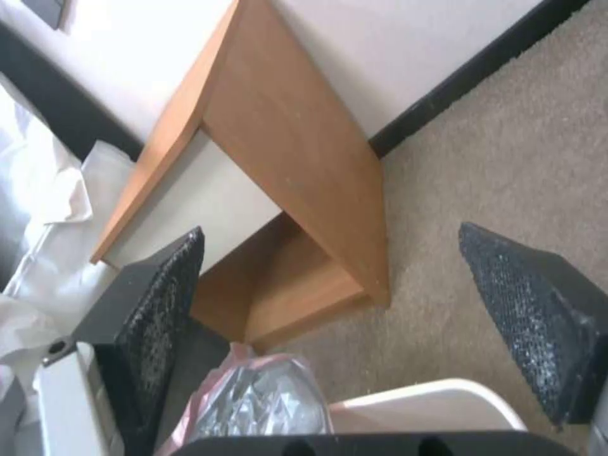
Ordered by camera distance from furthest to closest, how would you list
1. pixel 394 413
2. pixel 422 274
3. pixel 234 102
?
pixel 422 274 > pixel 234 102 > pixel 394 413

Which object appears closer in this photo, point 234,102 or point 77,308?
point 234,102

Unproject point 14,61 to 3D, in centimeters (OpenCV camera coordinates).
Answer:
(-65.6, -28.5, 69.0)

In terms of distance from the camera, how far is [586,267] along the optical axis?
0.416 meters

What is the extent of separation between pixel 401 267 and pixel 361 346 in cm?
14.5

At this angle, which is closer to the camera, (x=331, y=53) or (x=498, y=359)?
(x=498, y=359)

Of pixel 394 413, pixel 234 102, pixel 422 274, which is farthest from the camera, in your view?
pixel 422 274

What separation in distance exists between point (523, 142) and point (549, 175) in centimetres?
7.5

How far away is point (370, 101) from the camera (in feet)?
2.415

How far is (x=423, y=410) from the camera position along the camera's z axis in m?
0.227

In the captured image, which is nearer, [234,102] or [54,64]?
[234,102]

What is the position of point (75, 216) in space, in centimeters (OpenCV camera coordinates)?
(-49.0, -2.0, 65.0)

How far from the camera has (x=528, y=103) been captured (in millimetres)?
579

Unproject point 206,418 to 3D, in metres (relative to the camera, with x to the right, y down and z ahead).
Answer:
(-0.109, 0.159, 0.340)

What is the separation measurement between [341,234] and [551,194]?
0.340 meters

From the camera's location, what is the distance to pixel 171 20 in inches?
25.25

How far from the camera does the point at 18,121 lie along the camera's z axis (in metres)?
0.659

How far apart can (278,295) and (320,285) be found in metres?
0.142

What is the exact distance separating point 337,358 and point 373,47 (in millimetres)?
501

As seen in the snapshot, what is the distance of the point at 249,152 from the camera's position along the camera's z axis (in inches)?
16.97

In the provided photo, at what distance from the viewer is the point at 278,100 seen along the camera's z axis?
0.526 meters

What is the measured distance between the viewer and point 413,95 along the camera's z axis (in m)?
0.716

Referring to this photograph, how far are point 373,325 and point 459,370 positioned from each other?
181 mm
